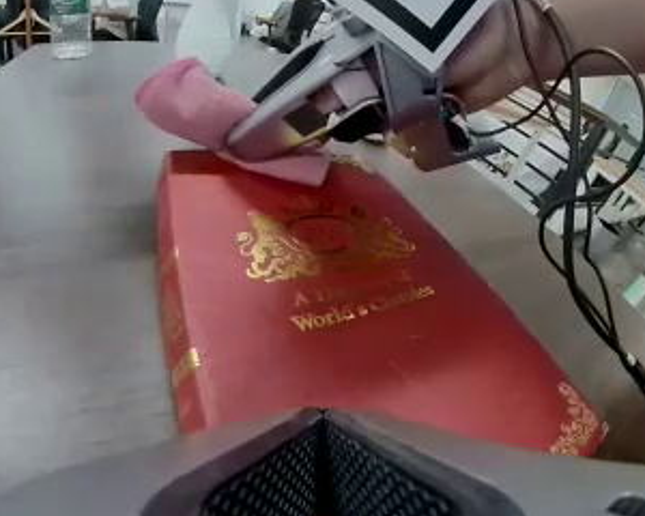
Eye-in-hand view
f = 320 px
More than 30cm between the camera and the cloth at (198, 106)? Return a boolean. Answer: False
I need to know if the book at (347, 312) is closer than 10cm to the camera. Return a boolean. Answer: False
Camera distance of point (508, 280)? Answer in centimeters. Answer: The camera is 30.0cm from point (508, 280).
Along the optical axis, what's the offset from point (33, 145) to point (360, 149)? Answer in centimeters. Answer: Around 17.5cm deeper.
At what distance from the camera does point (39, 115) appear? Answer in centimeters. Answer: Maybe 31.2cm.
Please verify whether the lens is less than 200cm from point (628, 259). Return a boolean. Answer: False
